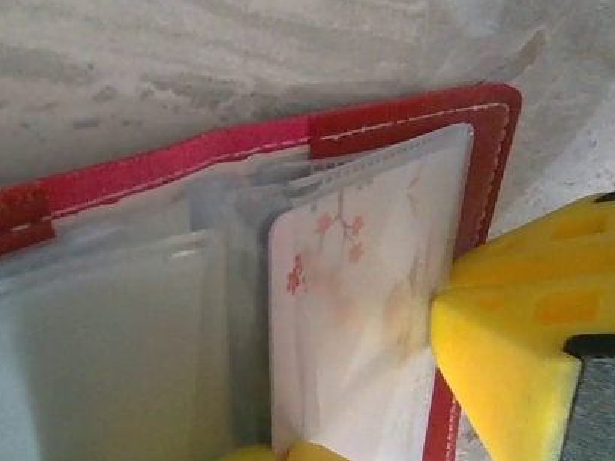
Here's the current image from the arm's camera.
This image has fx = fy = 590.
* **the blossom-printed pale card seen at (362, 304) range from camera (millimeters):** 98
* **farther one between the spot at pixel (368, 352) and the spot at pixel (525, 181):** spot at pixel (525, 181)
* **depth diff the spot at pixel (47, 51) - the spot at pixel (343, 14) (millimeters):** -26
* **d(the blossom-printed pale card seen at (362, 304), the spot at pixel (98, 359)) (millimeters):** 45
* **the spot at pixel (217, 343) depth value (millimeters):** 82
